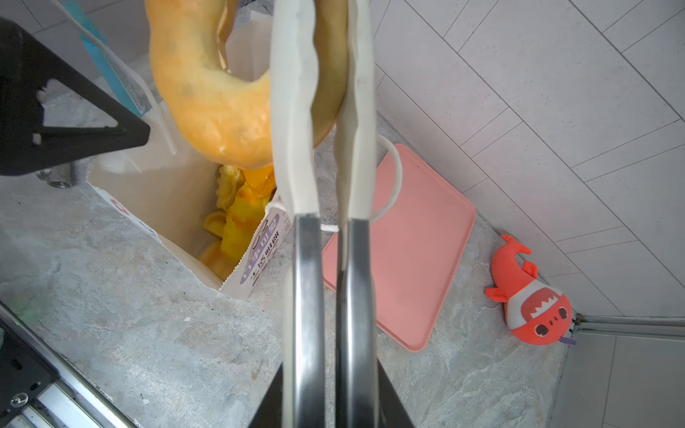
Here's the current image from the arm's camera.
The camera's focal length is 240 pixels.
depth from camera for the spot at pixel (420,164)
Maybe 23.5 inches.

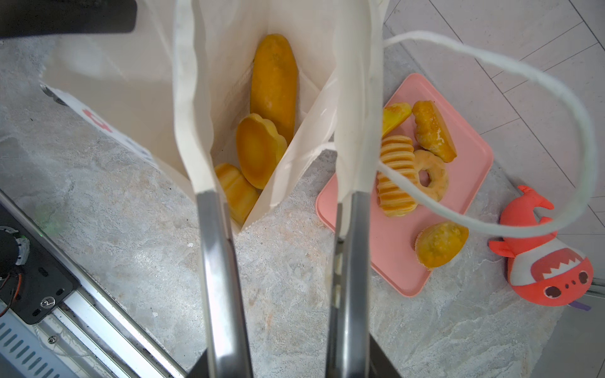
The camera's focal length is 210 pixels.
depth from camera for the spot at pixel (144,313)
Maybe 13.0 inches.

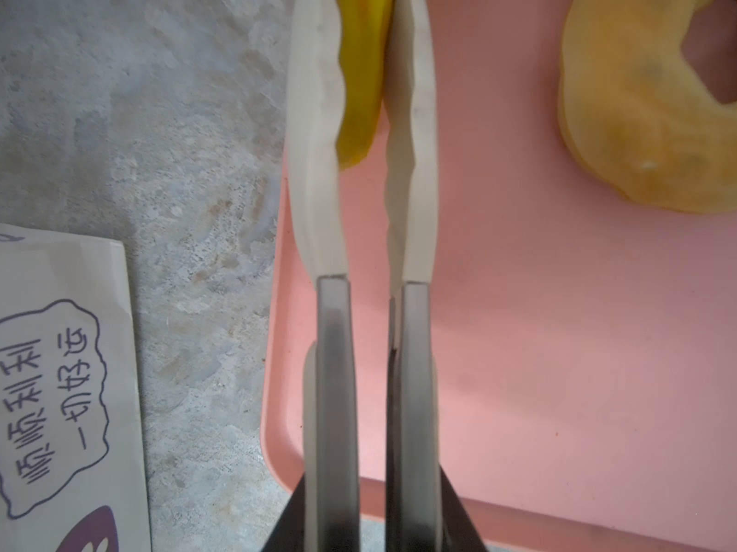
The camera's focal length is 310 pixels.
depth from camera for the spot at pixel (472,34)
Maybe 5.1 inches.

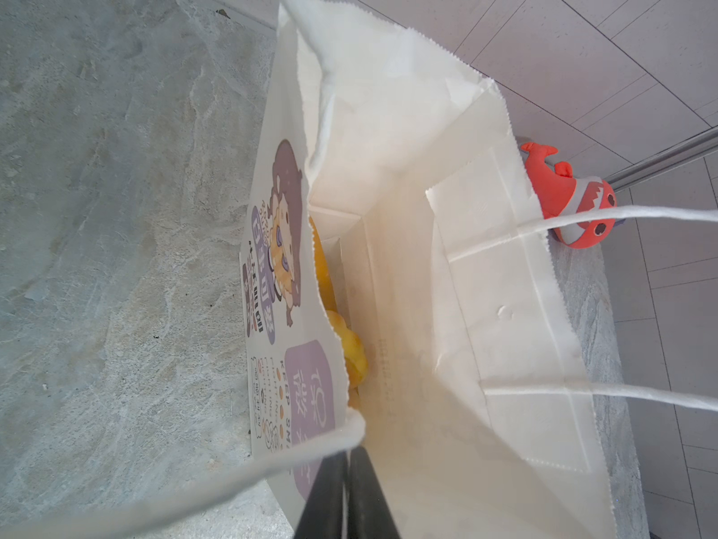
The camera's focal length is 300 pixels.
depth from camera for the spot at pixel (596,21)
Maybe 19.4 inches.

